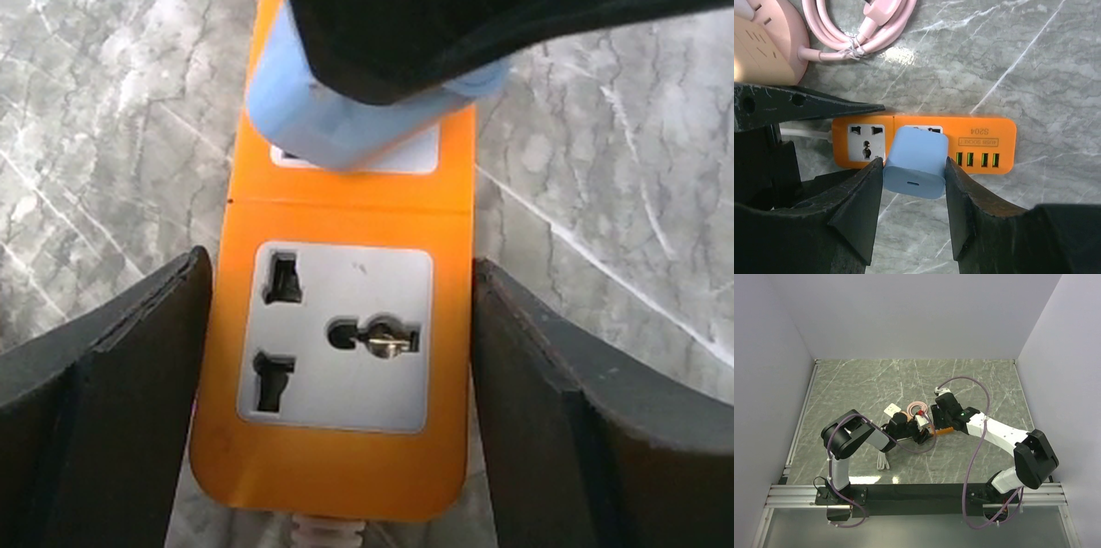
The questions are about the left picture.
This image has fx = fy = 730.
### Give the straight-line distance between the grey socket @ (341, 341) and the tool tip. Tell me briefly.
It's 19 millimetres.

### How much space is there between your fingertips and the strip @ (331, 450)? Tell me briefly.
The fingertips are 37 millimetres from the strip @ (331, 450).

